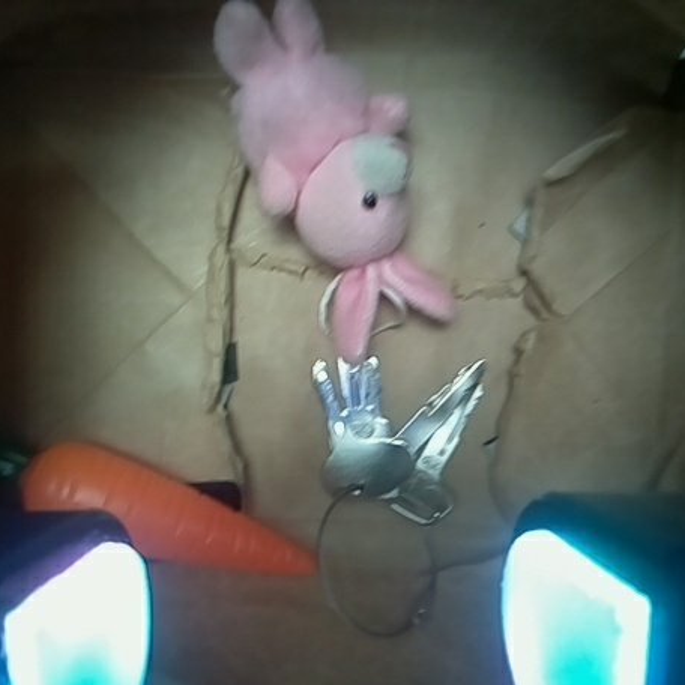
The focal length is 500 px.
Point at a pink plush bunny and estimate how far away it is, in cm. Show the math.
Location: (328, 158)
Endpoints: (259, 193), (402, 142)
Size in pixels = sqrt((402 - 259)**2 + (193 - 142)**2) = 152 px
Real size ~ 4.3 cm
Depth = focal length * real size / size in pixels = 500 * 4.3 / 152 = 14.1 cm
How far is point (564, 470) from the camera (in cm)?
17.6
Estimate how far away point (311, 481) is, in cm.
17.8
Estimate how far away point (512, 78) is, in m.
0.159
